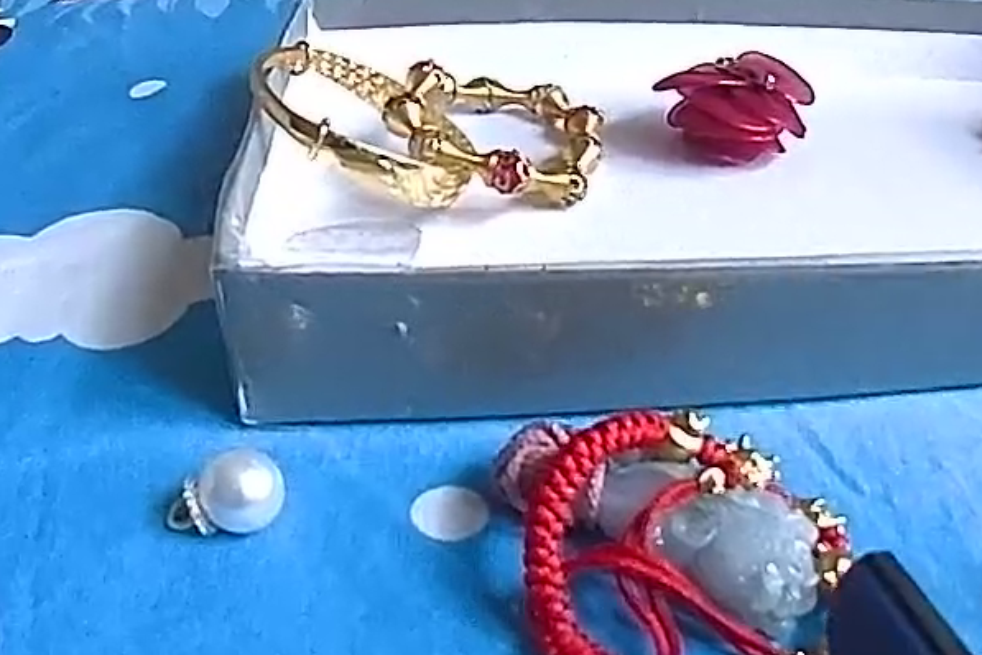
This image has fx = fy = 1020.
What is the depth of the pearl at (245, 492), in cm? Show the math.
Actual size ≈ 1.6 cm
Edge pixels: (181, 489), (283, 494)
Apparent size = √((283 - 181)² + (494 - 489)²) = 102 px
Distance = focal length · actual size / apparent size = 1020 · 1.6 / 102 = 16.0 cm
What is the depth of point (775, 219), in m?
0.236
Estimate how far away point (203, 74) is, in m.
0.336
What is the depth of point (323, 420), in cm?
17.9
